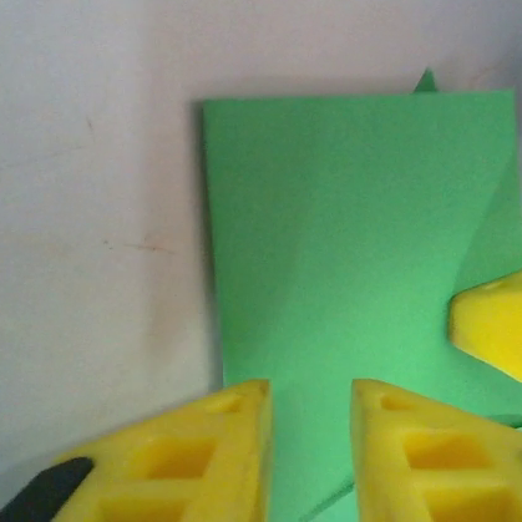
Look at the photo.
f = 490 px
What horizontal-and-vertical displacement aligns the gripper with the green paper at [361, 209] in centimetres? right 1.2 centimetres / up 2.4 centimetres
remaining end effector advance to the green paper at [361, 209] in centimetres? around 3.7 centimetres
